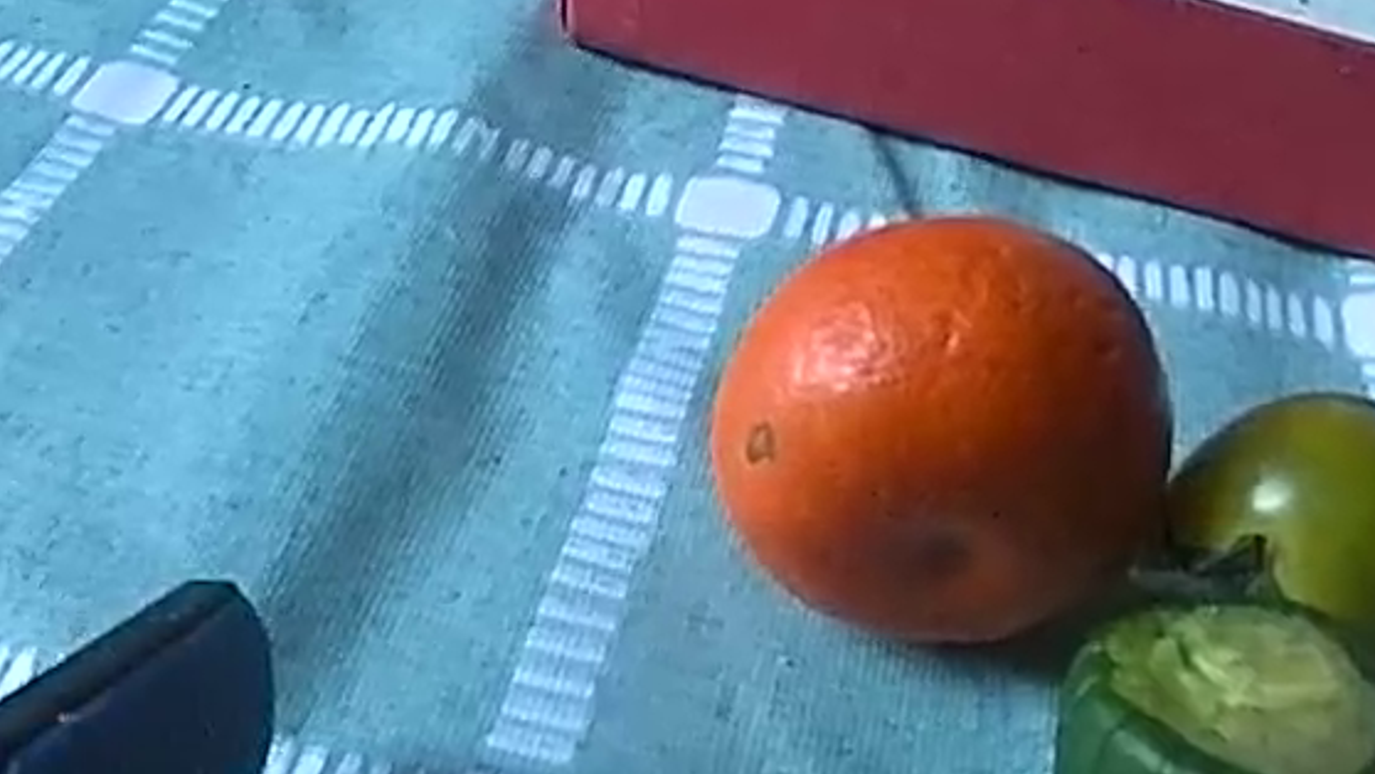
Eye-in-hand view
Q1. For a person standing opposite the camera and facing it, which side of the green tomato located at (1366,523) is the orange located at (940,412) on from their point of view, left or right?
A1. right

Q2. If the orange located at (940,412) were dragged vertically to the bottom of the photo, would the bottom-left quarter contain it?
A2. no

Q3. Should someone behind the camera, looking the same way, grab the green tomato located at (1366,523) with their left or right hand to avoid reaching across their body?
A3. right

